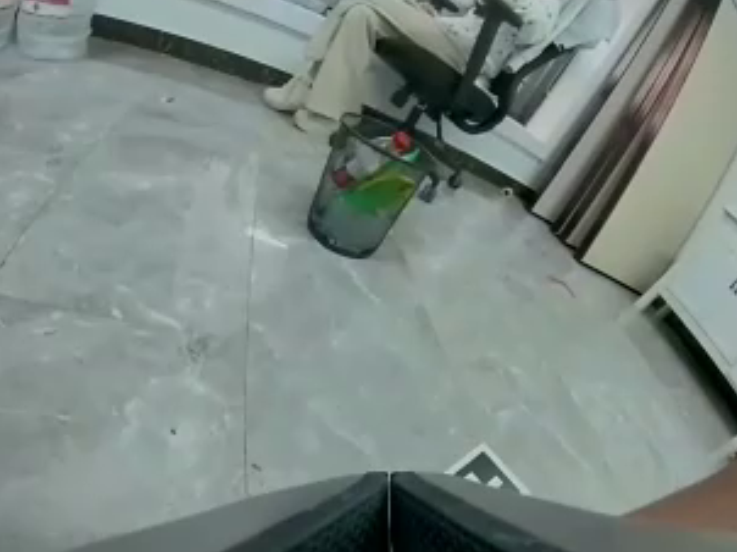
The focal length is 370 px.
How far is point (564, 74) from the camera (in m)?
2.103
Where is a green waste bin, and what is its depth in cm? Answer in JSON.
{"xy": [377, 164], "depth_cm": 75.1}
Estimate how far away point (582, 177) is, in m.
2.154
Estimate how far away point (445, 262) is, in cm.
114.4
